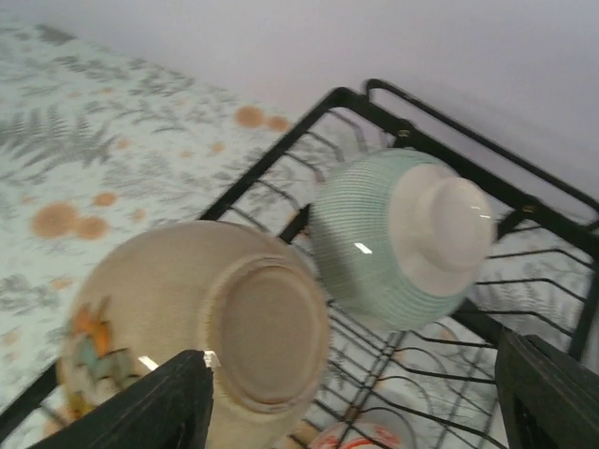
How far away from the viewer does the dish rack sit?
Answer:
By my estimate, the dish rack is 426 mm from the camera.
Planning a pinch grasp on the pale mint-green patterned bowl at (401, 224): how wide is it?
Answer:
Width-wise, the pale mint-green patterned bowl at (401, 224) comes in at 94 mm.
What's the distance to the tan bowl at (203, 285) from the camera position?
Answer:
The estimated depth of the tan bowl at (203, 285) from the camera is 142 mm.
